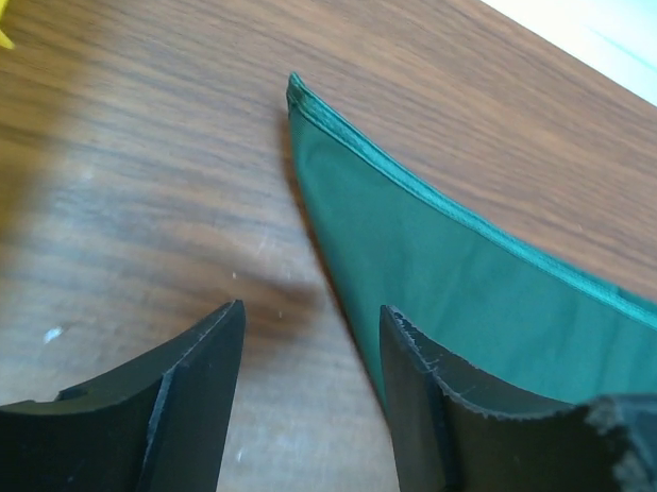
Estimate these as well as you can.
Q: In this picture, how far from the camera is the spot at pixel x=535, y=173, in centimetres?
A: Around 22.3 centimetres.
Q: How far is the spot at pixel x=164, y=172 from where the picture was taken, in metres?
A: Around 0.167 metres.
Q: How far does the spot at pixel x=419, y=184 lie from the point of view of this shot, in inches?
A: Around 7.9 inches.
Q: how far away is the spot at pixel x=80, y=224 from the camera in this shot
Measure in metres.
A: Around 0.157 metres.
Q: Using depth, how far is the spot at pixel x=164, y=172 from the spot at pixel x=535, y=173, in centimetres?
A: Around 18.7 centimetres.
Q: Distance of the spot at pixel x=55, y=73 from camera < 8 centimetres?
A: No.
